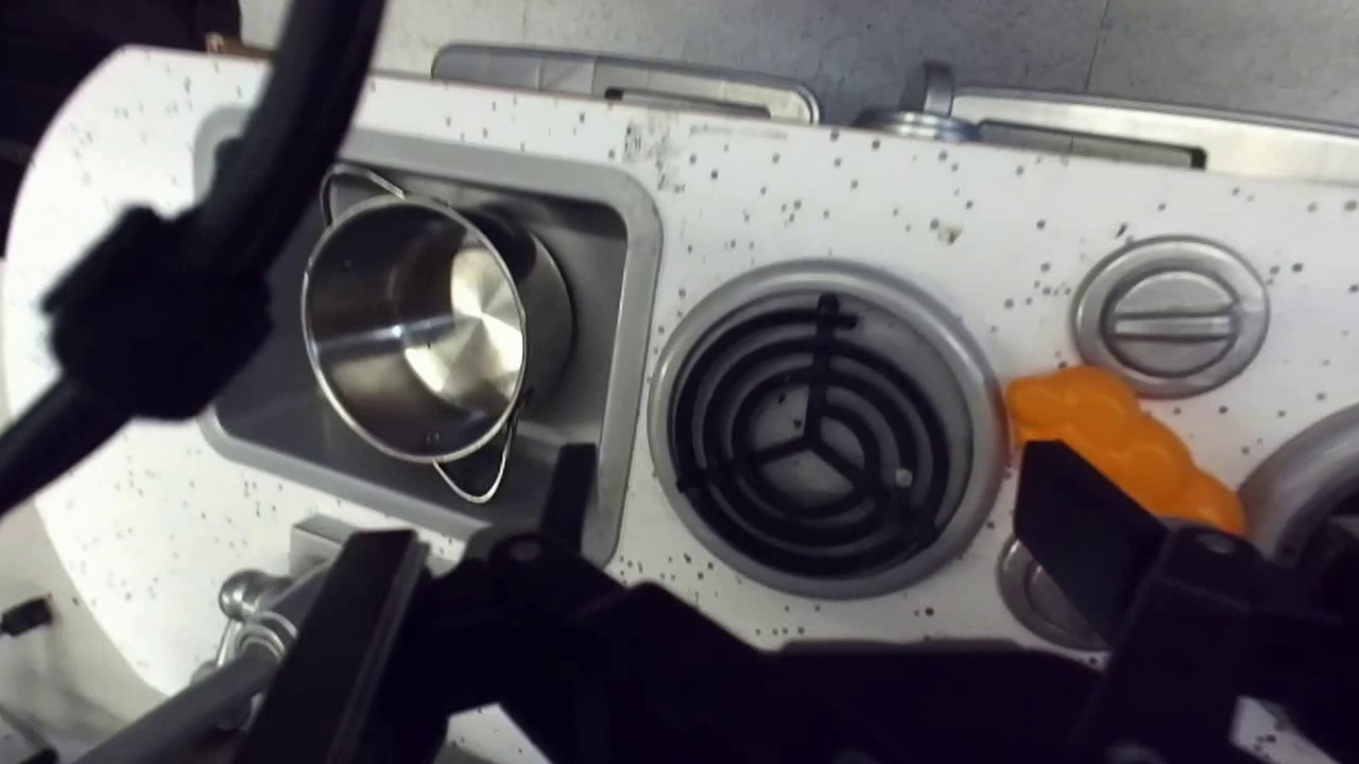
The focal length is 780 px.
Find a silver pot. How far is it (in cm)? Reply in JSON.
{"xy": [436, 304], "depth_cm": 40.8}
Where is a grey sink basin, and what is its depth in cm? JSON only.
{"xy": [591, 192], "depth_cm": 32.0}
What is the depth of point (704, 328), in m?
0.306
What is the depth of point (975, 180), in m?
0.268
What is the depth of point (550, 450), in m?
0.395
